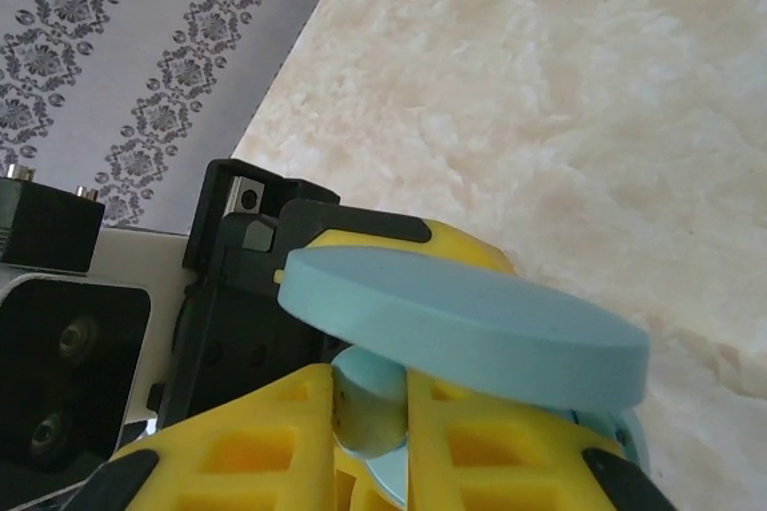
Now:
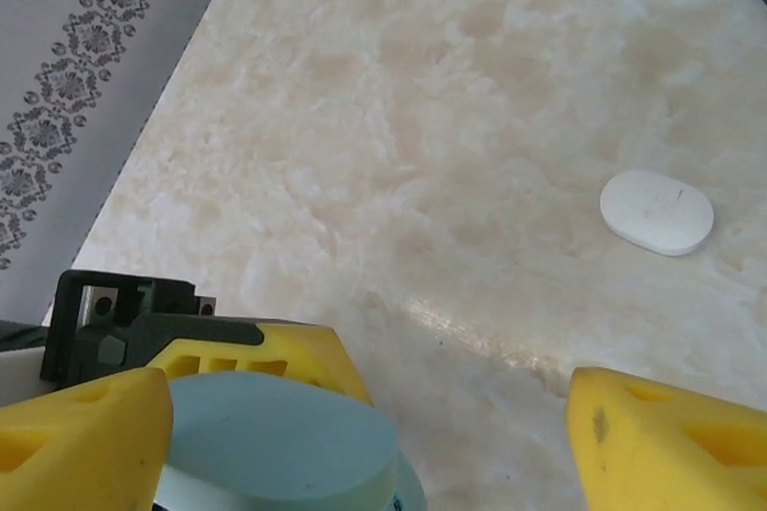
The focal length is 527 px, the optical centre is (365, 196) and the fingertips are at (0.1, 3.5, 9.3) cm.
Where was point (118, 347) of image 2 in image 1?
[265, 233]
